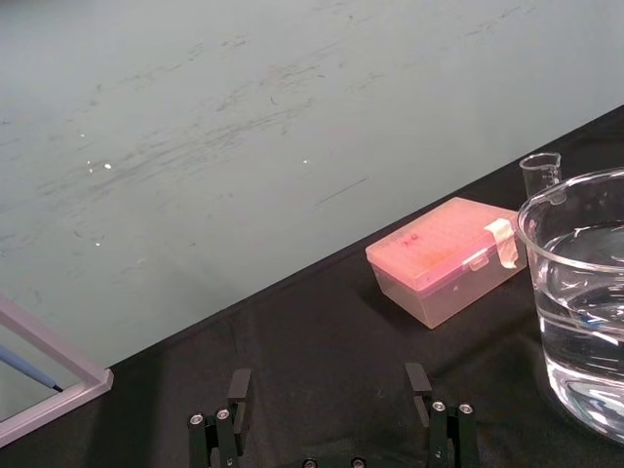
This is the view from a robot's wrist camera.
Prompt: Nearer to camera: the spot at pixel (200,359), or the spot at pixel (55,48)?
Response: the spot at pixel (200,359)

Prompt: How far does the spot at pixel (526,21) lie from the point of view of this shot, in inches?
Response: 28.3 inches

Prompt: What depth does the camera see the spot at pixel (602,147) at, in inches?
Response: 18.2 inches

